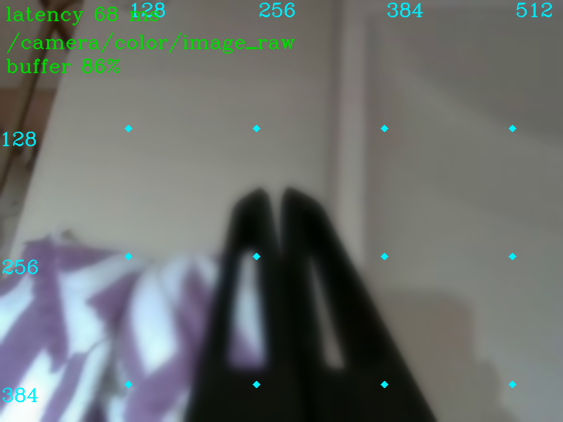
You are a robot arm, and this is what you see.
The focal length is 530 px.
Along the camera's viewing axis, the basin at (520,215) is 16 inches out.
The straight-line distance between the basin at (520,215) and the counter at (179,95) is 11 inches.
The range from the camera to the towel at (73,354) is 11 inches.
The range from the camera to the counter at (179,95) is 16 inches.
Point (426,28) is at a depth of 16 inches.
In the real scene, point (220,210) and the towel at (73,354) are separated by 5 inches, point to point.
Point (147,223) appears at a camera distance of 14 inches.
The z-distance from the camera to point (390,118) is 16 inches.
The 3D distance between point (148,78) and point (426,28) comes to 8 inches.
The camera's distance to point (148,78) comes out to 17 inches.
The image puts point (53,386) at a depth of 11 inches.
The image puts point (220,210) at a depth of 14 inches.
